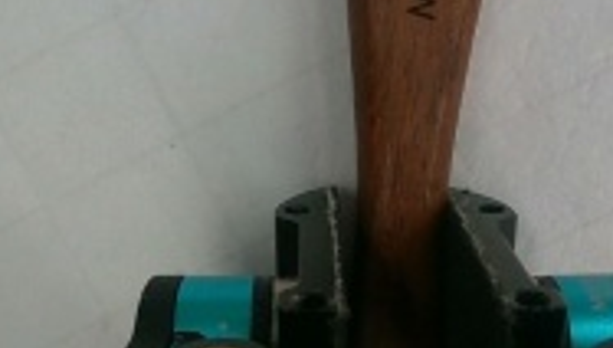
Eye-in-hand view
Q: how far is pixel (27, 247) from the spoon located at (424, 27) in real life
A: 69 mm
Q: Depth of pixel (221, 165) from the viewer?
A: 107 mm
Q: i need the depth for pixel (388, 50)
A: 81 mm
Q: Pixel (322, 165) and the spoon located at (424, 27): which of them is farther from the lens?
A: Pixel (322, 165)
